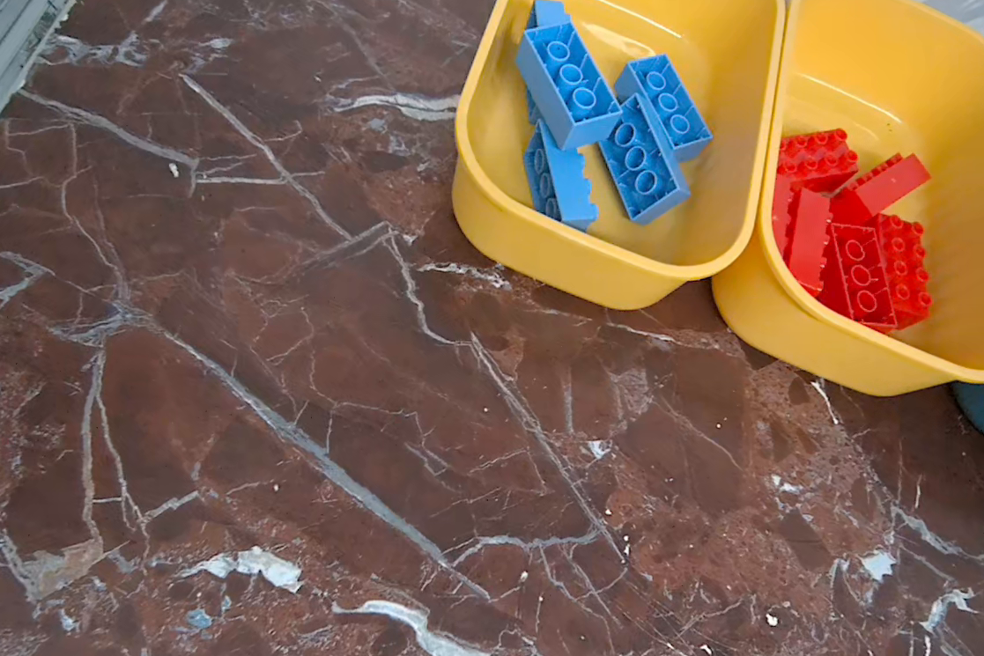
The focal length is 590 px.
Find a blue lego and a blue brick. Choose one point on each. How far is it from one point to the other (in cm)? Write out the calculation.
Blue lego: at (643, 162), depth ~ 35.8 cm
Blue brick: at (648, 77), depth ~ 38.0 cm
Gap across the image ~ 6.0 cm
Depth gap = 38.0 - 35.8 = 2.2 cm
Total distance = sqrt(gap across the image**2 + depth gap**2) = sqrt(6.0**2 + 2.2**2) = 6.4 cm
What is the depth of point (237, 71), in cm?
36.4
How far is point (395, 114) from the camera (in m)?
0.374
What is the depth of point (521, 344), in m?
0.342
